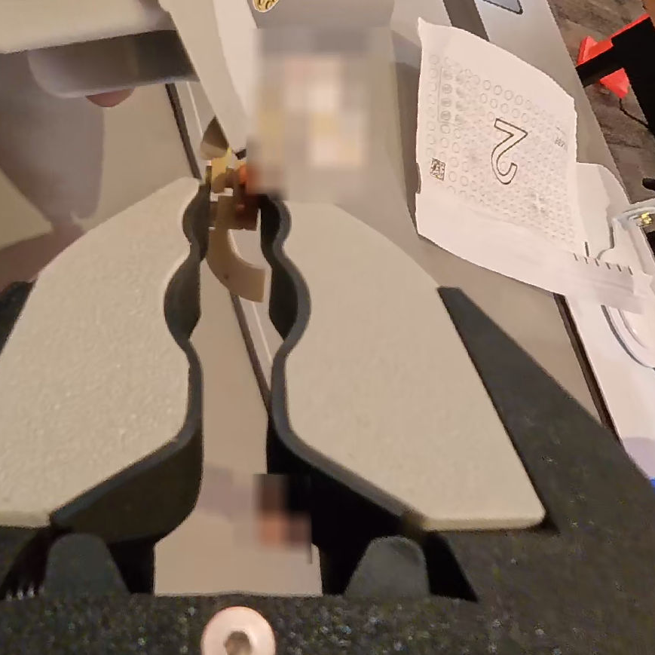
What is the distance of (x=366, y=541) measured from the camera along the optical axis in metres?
0.07

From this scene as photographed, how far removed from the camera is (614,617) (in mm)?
66

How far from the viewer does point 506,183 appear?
395mm

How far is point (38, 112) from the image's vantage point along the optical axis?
0.629 feet

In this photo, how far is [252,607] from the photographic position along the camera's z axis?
0.06m

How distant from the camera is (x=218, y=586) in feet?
0.68

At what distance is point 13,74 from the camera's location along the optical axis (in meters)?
0.19

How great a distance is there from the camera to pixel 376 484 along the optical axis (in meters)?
0.07

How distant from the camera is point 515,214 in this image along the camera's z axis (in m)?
0.39
